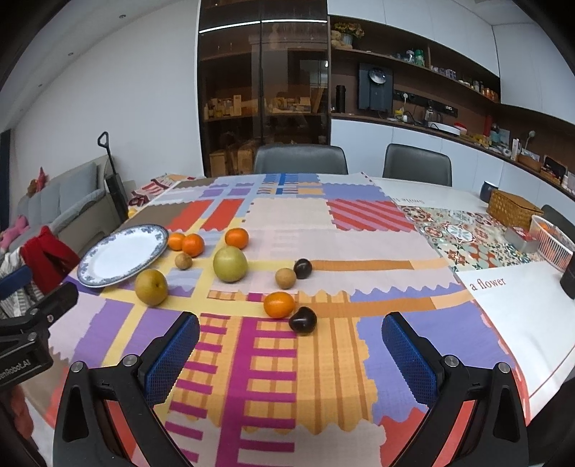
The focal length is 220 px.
Input: Please identify which of the point at (467,243) and the point at (233,141) is nearest the camera.
Output: point at (467,243)
Input: Distance between the point at (467,243) and the point at (137,152) please
Measure in cm. A rough figure will do. Just the number.
Output: 227
Input: Please verify whether the lens is less than 200 centimeters from the point at (241,107). True or false?
Output: True.
Input: At what distance from the camera does the point at (392,110) appear, in cm? A rough figure will do. Just the number.
Output: 133
